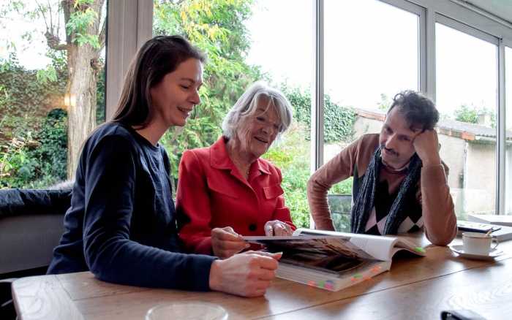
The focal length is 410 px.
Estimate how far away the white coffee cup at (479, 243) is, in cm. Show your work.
Edge pixels: (462, 242), (492, 242)
Physical size ≈ 8.9 cm
Size in pixels = 492 - 462 = 30 px
Distance = focal length * physical size / size in pixels = 410 * 8.9 / 30 = 121.6 cm
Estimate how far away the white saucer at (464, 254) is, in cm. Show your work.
Edge pixels: (449, 248), (502, 254)
Physical size ≈ 15.9 cm
Size in pixels = sqrt((502 - 449)^2 + (254 - 248)^2) = 53 px
Distance = focal length * physical size / size in pixels = 410 * 15.9 / 53 = 123.0 cm
